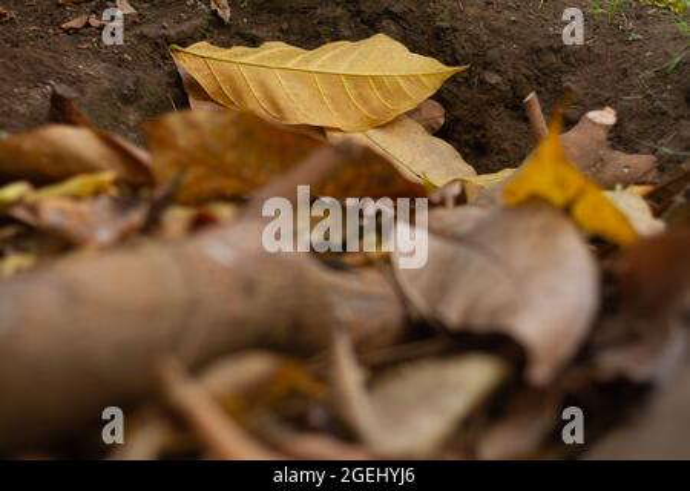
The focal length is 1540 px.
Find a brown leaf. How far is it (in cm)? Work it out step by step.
Pixel: (252, 157)
Edge pixels: (151, 141), (420, 187)
Apparent size = sqrt((420 - 151)^2 + (187 - 141)^2) = 273 px
Physical size ≈ 10.7 cm
Depth = focal length * physical size / apparent size = 1540 * 10.7 / 273 = 60.4 cm
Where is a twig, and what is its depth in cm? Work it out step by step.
Pixel: (535, 115)
Edge pixels: (529, 94), (542, 138)
Apparent size = sqrt((542 - 529)^2 + (138 - 94)^2) = 46 px
Physical size ≈ 2.3 cm
Depth = focal length * physical size / apparent size = 1540 * 2.3 / 46 = 77.0 cm
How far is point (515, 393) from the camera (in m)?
0.54
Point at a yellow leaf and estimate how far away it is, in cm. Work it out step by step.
Pixel: (316, 80)
Edge pixels: (175, 62), (457, 71)
Apparent size = sqrt((457 - 175)^2 + (71 - 62)^2) = 282 px
Physical size ≈ 16.0 cm
Depth = focal length * physical size / apparent size = 1540 * 16.0 / 282 = 87.4 cm
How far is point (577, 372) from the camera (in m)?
0.54
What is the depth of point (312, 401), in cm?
52.0
